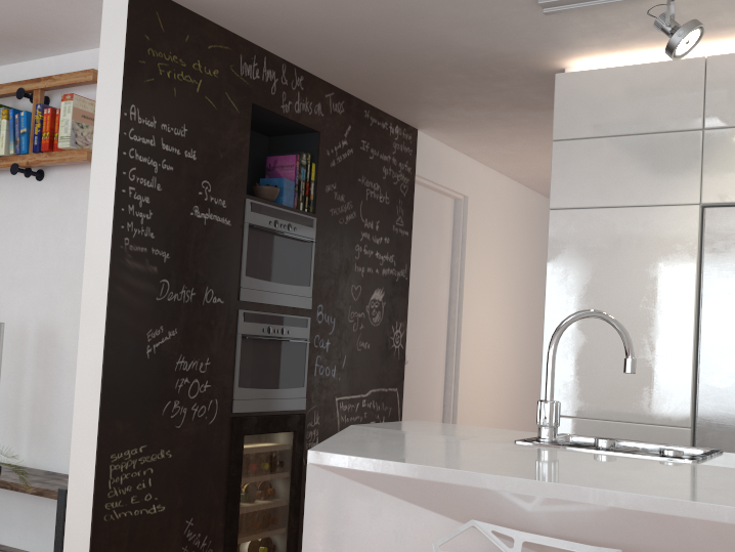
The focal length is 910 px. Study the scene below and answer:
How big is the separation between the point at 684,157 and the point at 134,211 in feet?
7.42

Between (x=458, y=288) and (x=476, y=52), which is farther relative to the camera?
(x=458, y=288)

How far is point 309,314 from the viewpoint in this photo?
14.9 feet

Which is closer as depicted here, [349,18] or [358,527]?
[358,527]

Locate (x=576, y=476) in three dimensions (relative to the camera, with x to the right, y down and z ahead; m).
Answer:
(0.49, 0.47, 2.14)

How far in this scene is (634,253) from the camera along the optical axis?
3.93 meters

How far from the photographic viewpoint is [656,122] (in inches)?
155

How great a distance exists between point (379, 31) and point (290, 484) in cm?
216

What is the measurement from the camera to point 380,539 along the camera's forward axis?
7.52ft

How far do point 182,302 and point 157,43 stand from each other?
1042 millimetres

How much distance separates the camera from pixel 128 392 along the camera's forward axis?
3448 millimetres

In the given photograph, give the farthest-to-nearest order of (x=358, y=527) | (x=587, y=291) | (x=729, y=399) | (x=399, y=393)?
(x=399, y=393)
(x=587, y=291)
(x=729, y=399)
(x=358, y=527)

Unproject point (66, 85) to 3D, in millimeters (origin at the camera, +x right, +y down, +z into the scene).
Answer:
(-1404, -887, 4178)

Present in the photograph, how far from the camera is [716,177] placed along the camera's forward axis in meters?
3.80

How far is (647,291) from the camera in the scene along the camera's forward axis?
3.89m

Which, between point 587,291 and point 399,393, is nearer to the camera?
point 587,291

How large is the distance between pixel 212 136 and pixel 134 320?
901 millimetres

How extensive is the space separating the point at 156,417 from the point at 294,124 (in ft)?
5.48

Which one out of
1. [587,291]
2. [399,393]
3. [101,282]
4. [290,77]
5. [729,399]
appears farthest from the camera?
[399,393]

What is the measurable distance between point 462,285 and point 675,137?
251cm

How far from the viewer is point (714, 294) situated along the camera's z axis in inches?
148

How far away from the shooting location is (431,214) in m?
5.98

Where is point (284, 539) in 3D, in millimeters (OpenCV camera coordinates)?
(-405, 1278, 4357)
